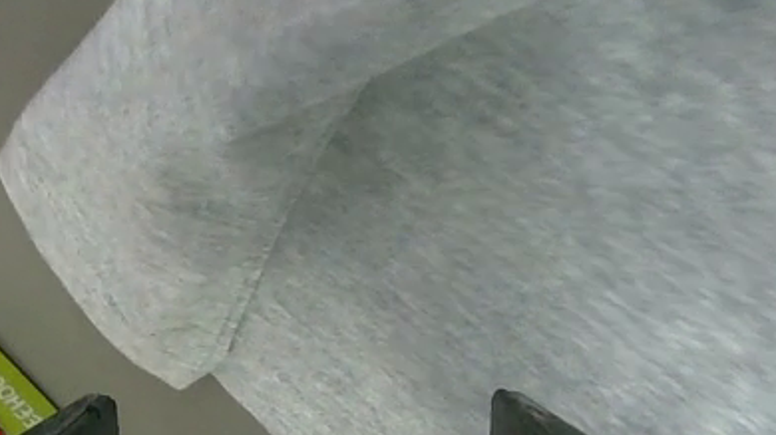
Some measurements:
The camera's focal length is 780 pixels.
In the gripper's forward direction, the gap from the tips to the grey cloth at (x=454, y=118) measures 6 cm.
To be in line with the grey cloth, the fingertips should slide 3 cm to the right.
